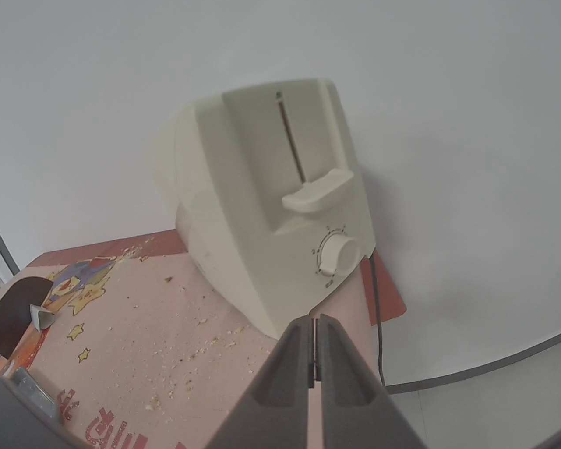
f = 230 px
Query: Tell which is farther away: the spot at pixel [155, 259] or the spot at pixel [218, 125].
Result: The spot at pixel [155, 259]
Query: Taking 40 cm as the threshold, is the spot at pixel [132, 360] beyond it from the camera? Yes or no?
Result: No
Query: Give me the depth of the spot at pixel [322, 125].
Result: 14.7 cm
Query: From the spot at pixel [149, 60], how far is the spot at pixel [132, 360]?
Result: 40.4 cm
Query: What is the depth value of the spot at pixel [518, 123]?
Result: 19.6 cm
